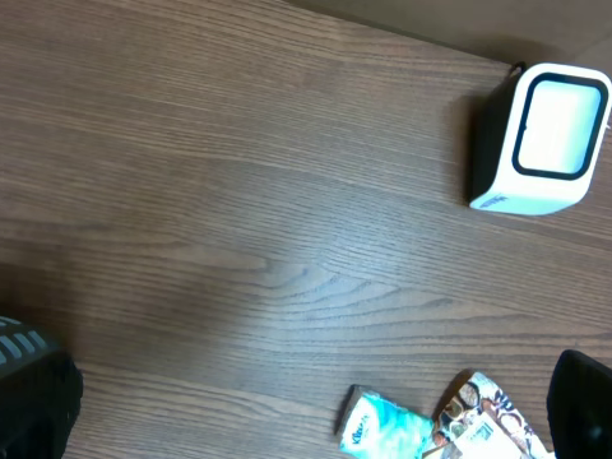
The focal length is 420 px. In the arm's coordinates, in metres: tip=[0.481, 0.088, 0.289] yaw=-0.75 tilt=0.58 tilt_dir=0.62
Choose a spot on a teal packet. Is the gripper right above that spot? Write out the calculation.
Teal packet: pixel (384, 432)
Where the gripper would land: (248, 300)
Offset right in the picture ≈ 0.118 m
Offset up in the picture ≈ -0.114 m
Picture right, in the arm's axes = (cos(yaw), sin(yaw)) = (cos(-0.75), sin(-0.75)) = (0.732, -0.682)
Picture up, in the arm's axes = (-sin(yaw), cos(yaw)) = (0.682, 0.732)
Move = offset right · picture right + offset up · picture up = 0.118 · (0.732, -0.682) + (-0.114) · (0.682, 0.732) = (0.009, -0.164) m
Target = tip + move = (0.481, 0.088) + (0.009, -0.164) = (0.490, -0.076) m
Distance to move = √(0.009² + (-0.164)²) = 0.164 m
Lined up (within 0.02 m)? 0.164 ≥ 0.02, so no
